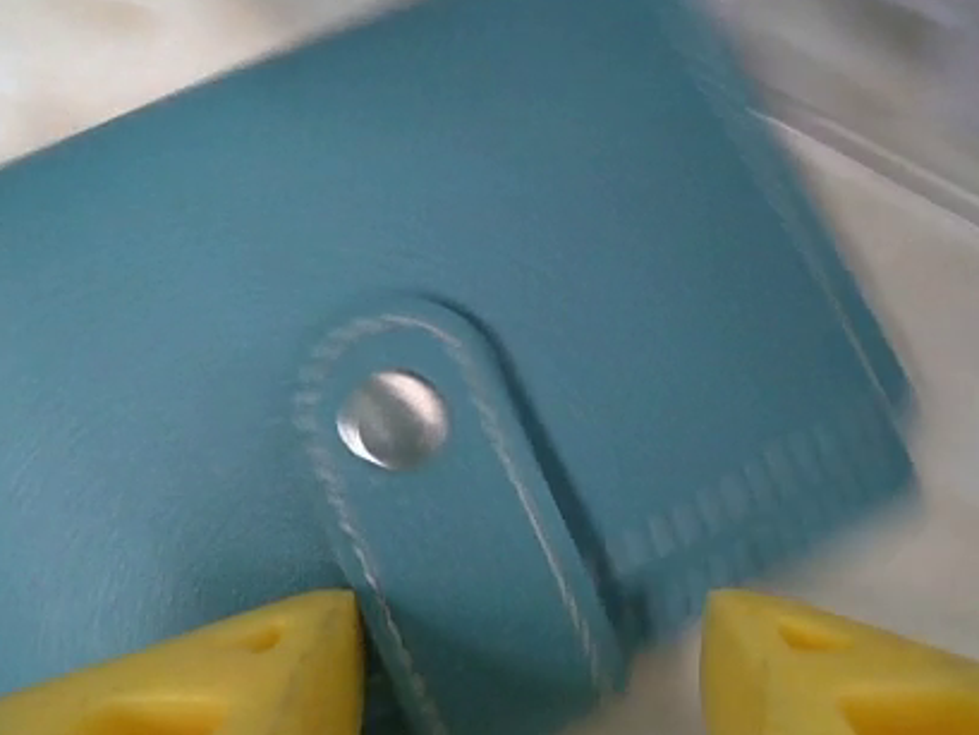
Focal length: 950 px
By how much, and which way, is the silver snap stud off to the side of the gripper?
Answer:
Left: 1.4 cm.
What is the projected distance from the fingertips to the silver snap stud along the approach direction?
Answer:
Roughly 1.1 cm.
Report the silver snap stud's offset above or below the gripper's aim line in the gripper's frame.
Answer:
Up: 1.8 cm.
